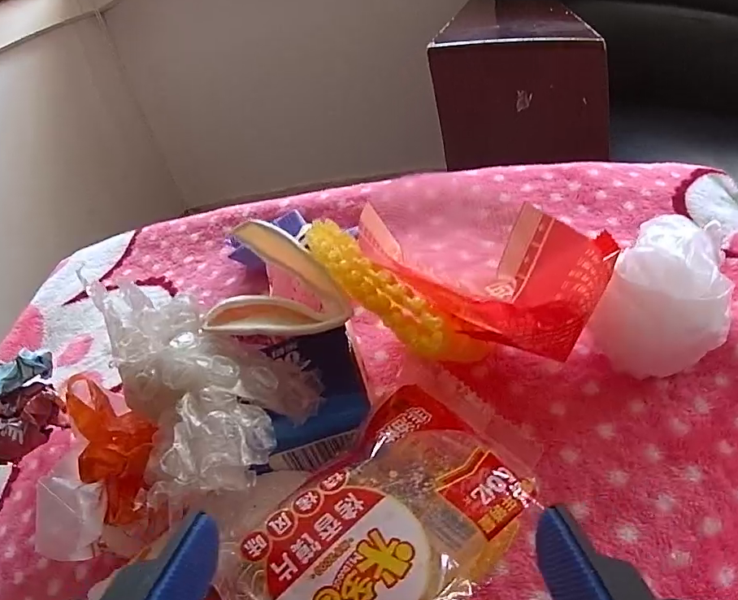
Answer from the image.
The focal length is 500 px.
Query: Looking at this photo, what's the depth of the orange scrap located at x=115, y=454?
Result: ~14.7 cm
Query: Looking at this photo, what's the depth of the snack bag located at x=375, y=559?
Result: ~10.5 cm
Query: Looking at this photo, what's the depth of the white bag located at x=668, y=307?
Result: ~14.8 cm
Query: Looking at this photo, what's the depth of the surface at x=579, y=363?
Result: ~19.2 cm
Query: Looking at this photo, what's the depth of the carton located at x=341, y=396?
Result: ~17.2 cm
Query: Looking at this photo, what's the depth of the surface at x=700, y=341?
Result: ~15.0 cm
